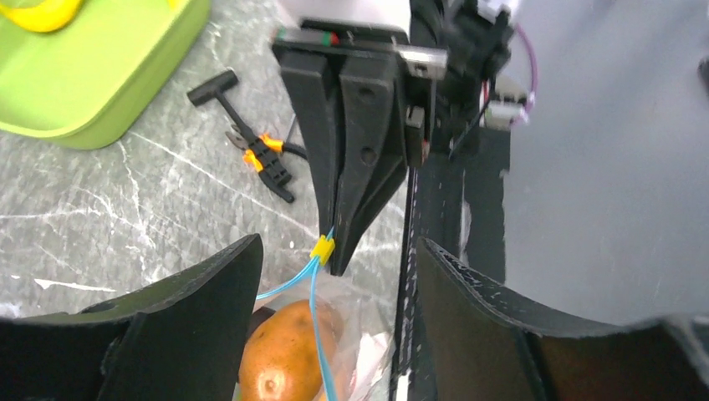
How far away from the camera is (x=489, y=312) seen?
0.247ft

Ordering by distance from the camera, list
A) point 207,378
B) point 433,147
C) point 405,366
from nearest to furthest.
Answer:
point 207,378, point 405,366, point 433,147

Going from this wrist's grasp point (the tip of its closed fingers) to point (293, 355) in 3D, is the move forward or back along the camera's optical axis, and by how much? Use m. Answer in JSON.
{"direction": "forward", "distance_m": 0.093}

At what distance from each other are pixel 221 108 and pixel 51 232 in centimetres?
26.5

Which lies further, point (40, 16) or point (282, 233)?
point (40, 16)

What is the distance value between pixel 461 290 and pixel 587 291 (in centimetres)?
41.6

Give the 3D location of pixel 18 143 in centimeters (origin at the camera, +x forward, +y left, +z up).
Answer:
(49.2, 46.2, 8.2)

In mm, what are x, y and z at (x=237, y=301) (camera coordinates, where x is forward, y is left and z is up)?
(117, 38, -32)

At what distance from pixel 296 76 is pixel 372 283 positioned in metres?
0.311

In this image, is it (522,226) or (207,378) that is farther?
(522,226)

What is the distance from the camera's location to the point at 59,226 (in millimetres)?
449

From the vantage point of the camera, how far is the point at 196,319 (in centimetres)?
8.7

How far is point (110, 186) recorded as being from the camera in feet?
1.536

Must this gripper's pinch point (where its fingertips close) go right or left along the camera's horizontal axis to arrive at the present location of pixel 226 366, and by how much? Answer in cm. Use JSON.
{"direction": "left", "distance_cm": 3.3}

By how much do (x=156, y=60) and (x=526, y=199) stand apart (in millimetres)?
517

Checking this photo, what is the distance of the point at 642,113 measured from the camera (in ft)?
1.656

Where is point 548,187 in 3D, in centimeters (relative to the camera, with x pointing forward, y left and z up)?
(46.3, -25.1, 2.0)

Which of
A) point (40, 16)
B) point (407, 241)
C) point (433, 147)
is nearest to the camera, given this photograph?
point (407, 241)

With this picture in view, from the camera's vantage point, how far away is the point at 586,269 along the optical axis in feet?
1.398

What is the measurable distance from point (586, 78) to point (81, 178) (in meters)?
0.721

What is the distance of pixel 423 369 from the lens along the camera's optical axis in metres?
0.390

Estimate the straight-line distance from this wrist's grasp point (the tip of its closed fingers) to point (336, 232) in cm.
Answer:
4.8

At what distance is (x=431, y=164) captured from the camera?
47.5 cm

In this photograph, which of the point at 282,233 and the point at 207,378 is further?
the point at 282,233

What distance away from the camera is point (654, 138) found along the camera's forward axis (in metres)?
0.491

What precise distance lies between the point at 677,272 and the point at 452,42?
0.381 m

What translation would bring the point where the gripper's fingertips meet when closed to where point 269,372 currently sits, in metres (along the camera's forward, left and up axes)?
(0.088, 0.049, -0.095)
